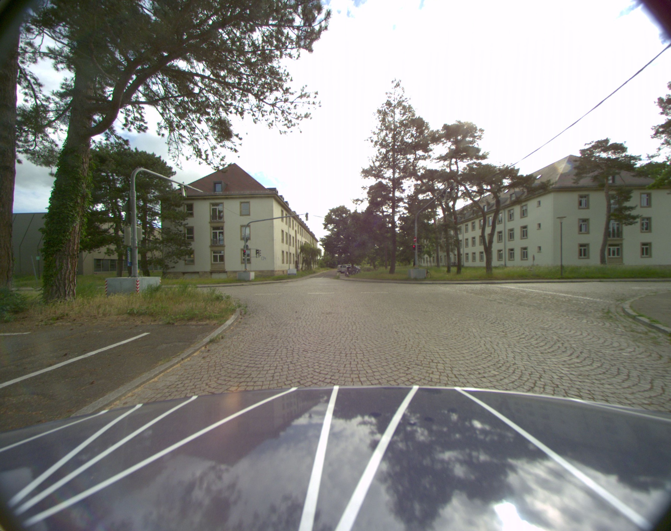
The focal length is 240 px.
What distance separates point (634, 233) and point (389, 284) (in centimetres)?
4051

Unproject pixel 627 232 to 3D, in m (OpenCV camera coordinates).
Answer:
(41.08, -4.97, 33.24)

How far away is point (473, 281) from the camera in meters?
20.7

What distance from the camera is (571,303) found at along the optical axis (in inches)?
391

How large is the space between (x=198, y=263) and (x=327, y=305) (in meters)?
31.7

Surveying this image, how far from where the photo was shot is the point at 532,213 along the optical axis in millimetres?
37344

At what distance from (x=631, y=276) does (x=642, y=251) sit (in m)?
22.2

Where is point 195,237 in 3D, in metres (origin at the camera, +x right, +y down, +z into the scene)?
(-21.02, -4.53, 34.90)

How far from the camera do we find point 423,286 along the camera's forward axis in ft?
58.9

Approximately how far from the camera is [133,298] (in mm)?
8594

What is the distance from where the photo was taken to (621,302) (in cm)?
1003

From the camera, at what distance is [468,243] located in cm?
5630

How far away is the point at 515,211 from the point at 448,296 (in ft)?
131

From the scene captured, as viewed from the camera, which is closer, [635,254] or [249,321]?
[249,321]

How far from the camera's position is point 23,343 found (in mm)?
5084

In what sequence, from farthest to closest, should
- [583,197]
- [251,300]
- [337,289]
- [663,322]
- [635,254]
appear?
[583,197] > [635,254] > [337,289] > [251,300] > [663,322]

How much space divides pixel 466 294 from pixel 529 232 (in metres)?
35.3

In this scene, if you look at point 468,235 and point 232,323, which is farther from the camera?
point 468,235

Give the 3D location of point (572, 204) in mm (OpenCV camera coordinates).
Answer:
(33371, -8977, 33374)

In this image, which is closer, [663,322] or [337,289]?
[663,322]

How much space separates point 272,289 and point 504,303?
13.8 m

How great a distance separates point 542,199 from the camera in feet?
116

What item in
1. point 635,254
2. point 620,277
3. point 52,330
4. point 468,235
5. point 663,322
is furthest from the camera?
point 468,235
